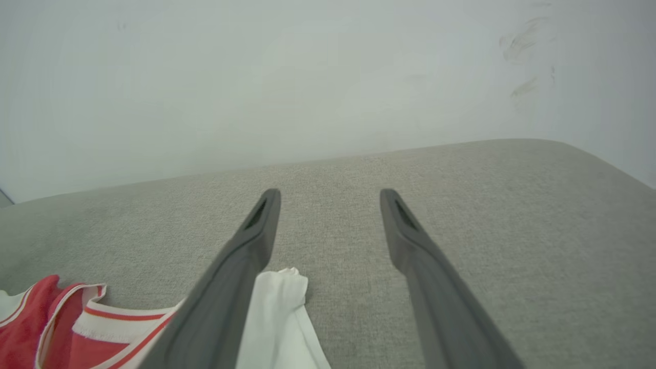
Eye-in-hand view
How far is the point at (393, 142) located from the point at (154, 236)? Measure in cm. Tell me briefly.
Estimated: 46.5 cm.

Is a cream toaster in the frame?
no

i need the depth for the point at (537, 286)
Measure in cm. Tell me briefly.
About 16.9 cm.

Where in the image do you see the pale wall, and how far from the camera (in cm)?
(256, 77), 49.0 cm

